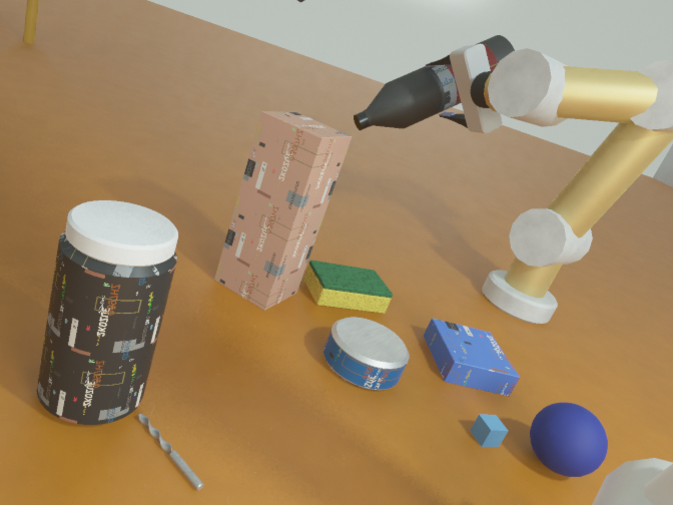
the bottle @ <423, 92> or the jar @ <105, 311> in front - The jar
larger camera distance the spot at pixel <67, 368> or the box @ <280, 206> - The box @ <280, 206>
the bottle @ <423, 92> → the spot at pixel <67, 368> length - 76.8 cm
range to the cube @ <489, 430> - 50.8 cm
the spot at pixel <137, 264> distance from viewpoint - 33.0 cm
